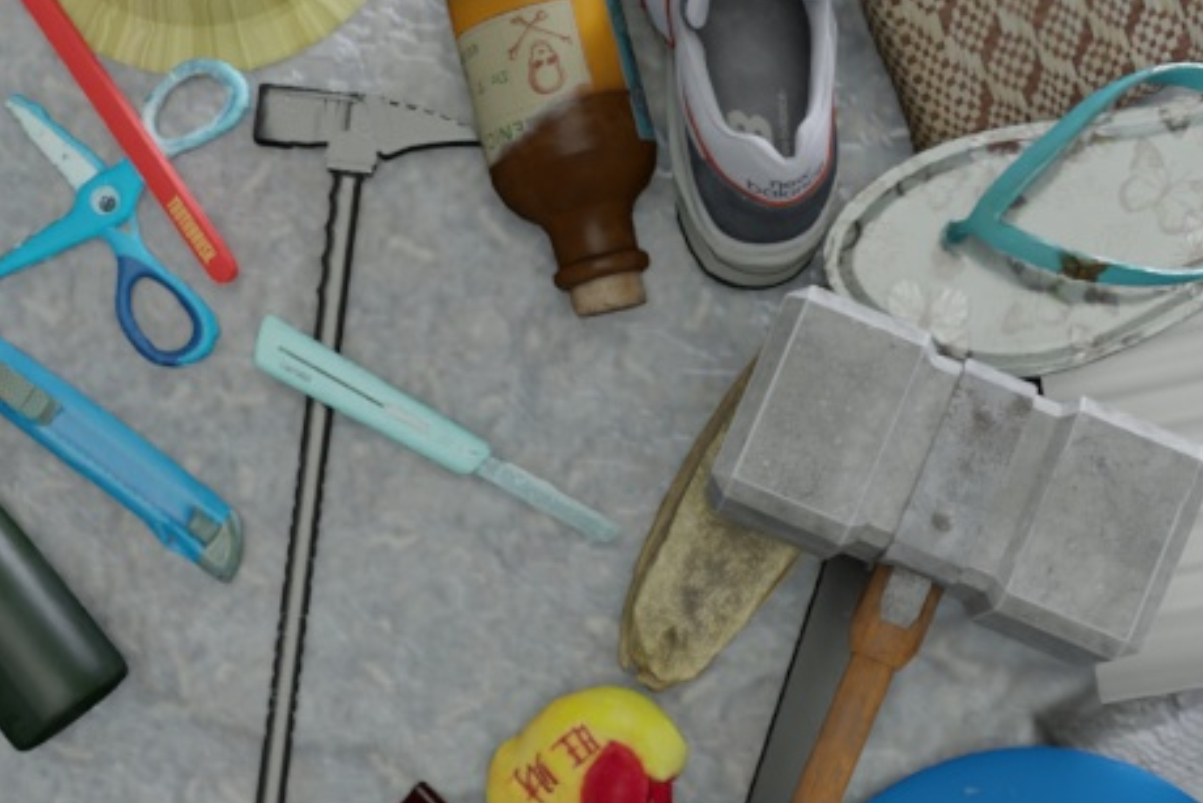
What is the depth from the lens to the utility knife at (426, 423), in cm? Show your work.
Opposite edges: (257, 334), (614, 539)
Real size parallel to the image plane ≈ 16.5 cm
Size in pixels = √((614 − 257)² + (539 − 334)²) = 412 px
Focal length ≈ 2400 px
Distance = focal length × real size ÷ size in pixels = 2400 × 16.5 ÷ 412 = 96.1 cm
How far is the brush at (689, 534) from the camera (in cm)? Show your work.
Opposite edges: (764, 361), (619, 630)
Real size parallel to the image plane ≈ 12.2 cm
Size in pixels = √((764 − 619)² + (630 − 361)²) = 306 px
Distance = focal length × real size ÷ size in pixels = 2400 × 12.2 ÷ 306 = 95.7 cm
